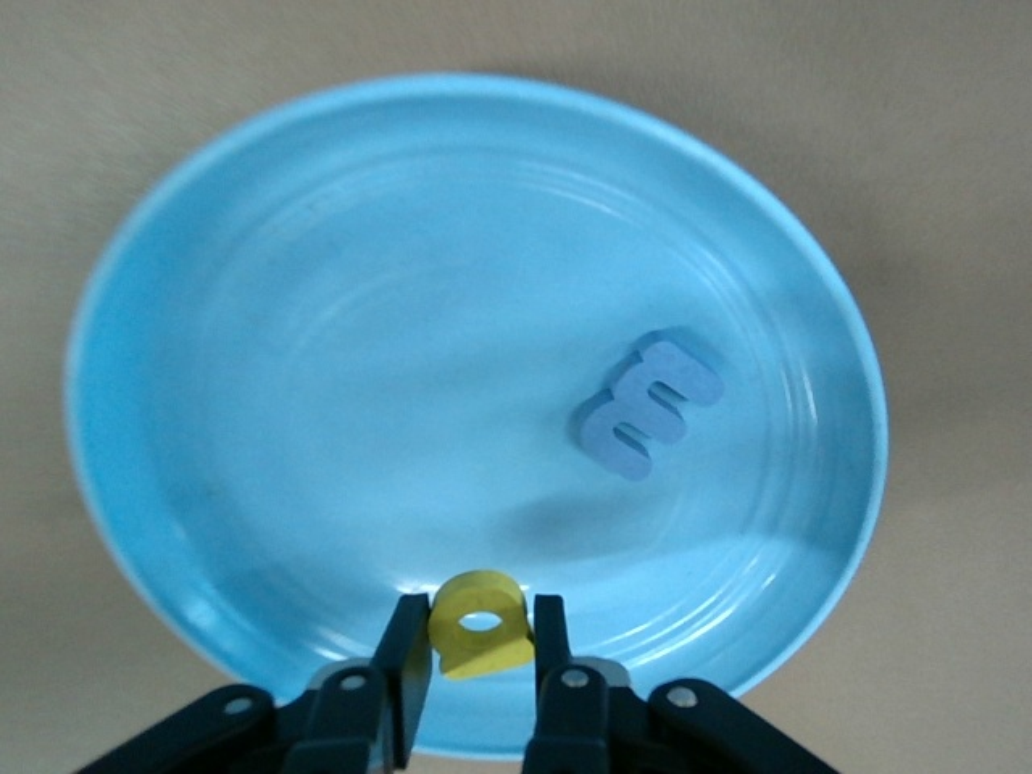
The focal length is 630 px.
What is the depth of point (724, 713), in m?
0.104
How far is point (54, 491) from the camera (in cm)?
19.3
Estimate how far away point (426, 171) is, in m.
0.135
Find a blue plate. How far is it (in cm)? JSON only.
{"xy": [323, 403], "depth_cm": 16.7}
